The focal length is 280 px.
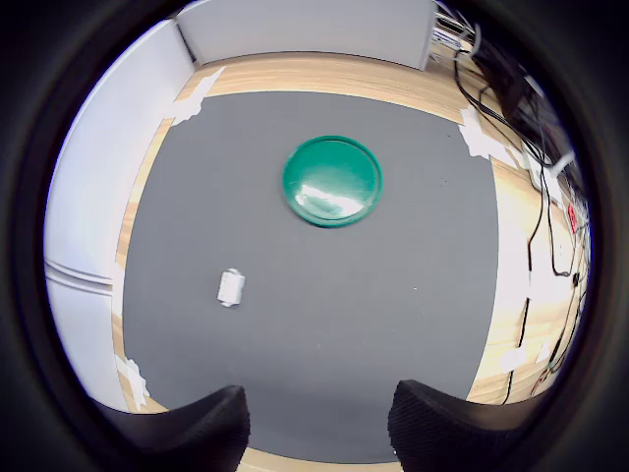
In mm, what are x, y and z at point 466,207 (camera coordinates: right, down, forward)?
(142, -34, 226)

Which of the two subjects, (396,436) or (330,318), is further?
(330,318)

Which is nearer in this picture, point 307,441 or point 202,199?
point 307,441

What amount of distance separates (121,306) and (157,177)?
0.16m

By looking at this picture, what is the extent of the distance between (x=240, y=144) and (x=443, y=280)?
230mm

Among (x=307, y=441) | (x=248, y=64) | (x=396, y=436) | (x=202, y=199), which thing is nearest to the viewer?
(x=396, y=436)

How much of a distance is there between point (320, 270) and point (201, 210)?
12.4 cm

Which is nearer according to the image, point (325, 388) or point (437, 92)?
point (325, 388)

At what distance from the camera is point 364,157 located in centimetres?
23.7

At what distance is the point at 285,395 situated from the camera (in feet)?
0.67

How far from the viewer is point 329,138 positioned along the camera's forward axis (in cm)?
24.1

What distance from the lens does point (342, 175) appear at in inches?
9.25

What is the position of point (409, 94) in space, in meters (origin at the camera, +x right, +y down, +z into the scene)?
(0.107, -0.175, 0.258)

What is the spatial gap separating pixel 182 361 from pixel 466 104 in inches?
17.54

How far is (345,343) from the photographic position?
21.0 cm

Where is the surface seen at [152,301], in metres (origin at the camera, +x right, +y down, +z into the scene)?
(-0.168, 0.059, 0.226)

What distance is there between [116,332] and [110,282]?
0.217ft

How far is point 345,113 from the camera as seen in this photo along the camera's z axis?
0.25 meters

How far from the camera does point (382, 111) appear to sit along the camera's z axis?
0.25 m

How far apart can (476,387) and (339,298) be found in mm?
185

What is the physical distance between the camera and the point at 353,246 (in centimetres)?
22.5

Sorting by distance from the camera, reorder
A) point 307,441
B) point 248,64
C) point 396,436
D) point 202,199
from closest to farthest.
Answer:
1. point 396,436
2. point 307,441
3. point 202,199
4. point 248,64

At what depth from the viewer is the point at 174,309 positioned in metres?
0.22
